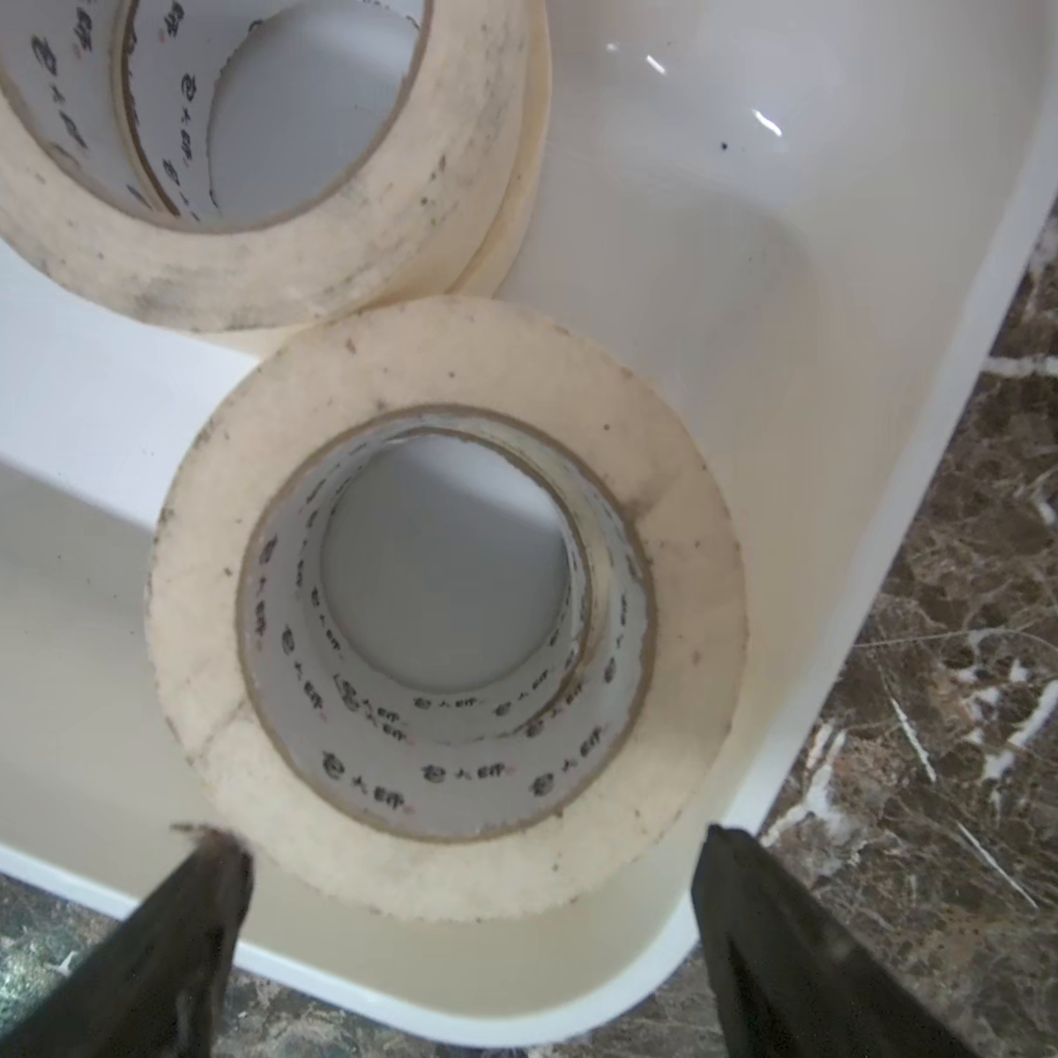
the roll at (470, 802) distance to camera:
12.8 centimetres
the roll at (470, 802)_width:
11.5 centimetres
